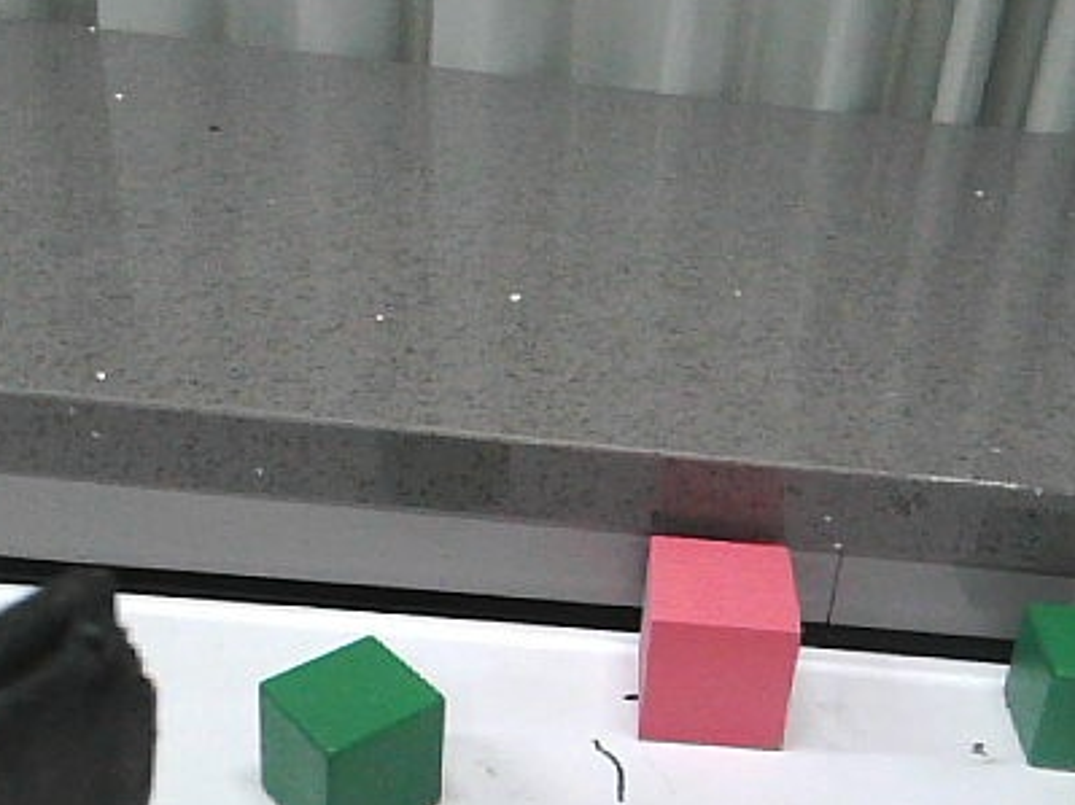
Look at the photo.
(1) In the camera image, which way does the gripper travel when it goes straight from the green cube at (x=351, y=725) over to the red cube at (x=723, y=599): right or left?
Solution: Right.
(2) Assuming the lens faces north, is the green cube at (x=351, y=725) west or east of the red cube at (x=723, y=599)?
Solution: West.
